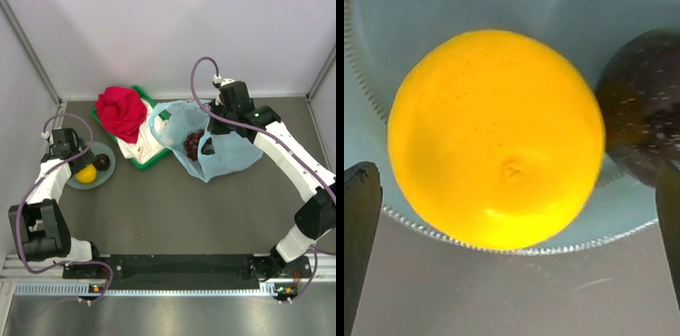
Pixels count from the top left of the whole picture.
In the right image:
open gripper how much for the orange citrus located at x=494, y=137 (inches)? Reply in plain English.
The breadth of the orange citrus located at x=494, y=137 is about 2.9 inches.
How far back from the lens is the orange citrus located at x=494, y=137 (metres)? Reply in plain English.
Measured from the camera, the orange citrus located at x=494, y=137 is 0.151 metres away.
